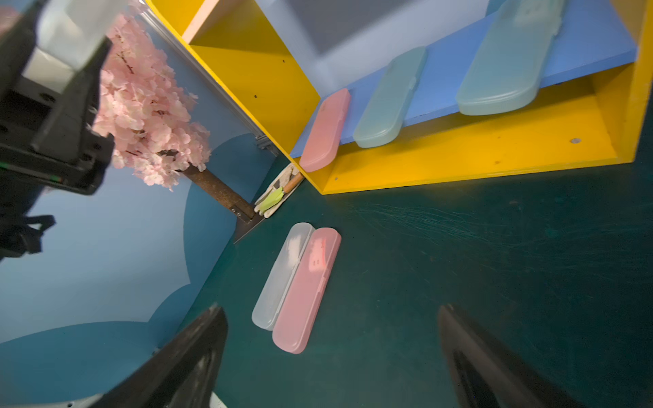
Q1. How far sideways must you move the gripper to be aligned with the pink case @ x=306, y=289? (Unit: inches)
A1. I'd say 1.8 in to the left.

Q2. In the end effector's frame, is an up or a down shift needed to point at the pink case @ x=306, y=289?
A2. Go down.

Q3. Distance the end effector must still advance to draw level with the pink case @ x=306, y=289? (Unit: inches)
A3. I'd say 9.9 in.

